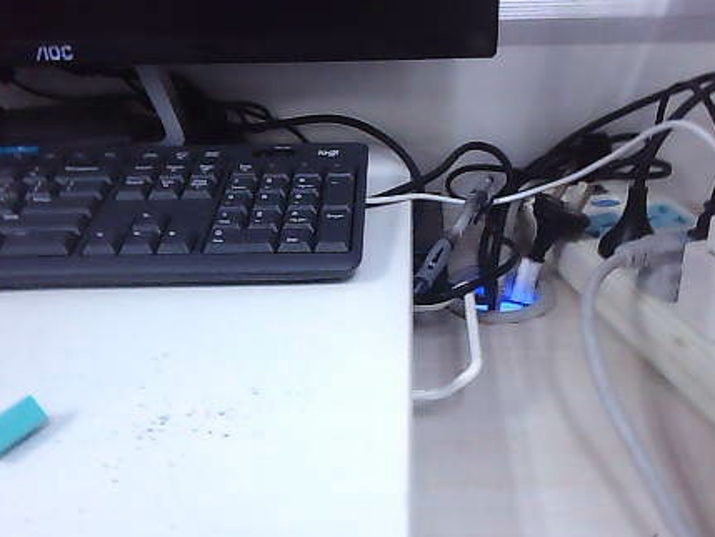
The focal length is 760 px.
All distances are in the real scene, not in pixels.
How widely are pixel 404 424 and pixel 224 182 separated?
8.68 inches

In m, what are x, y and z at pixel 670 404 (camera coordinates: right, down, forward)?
(0.160, 0.069, 0.384)

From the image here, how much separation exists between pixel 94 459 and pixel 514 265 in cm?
28.9

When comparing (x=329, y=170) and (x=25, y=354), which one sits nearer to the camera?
(x=25, y=354)

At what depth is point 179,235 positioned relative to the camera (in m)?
0.40

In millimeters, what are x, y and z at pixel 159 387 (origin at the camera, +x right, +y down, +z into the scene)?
(-83, 50, 317)

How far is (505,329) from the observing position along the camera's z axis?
0.46 metres

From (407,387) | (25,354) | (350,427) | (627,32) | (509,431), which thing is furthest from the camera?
(627,32)

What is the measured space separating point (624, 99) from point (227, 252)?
13.53 inches

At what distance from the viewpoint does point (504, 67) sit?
56.8 cm

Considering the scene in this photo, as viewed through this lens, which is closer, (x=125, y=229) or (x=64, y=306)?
(x=64, y=306)

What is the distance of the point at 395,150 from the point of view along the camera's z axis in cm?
55.4

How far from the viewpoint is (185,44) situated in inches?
18.58

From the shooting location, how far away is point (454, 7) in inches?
17.73

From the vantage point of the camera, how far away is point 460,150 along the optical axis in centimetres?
55.3

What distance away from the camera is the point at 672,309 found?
0.40 meters

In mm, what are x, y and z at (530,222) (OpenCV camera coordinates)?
(114, -30, 498)

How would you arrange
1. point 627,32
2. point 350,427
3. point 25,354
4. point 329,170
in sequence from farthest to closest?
1. point 627,32
2. point 329,170
3. point 25,354
4. point 350,427

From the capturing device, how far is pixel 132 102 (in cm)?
58.8

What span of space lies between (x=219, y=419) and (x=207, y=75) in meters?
0.36

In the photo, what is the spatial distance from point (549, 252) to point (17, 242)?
1.050ft

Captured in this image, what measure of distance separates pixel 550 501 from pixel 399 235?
0.18 metres
